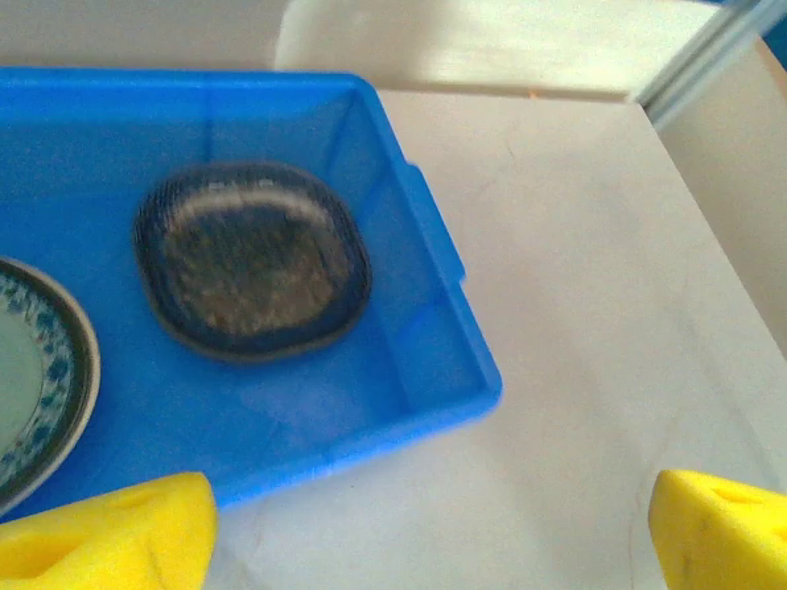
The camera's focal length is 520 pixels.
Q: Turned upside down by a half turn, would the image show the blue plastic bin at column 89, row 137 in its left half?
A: no
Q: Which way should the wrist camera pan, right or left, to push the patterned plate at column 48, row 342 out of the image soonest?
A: right
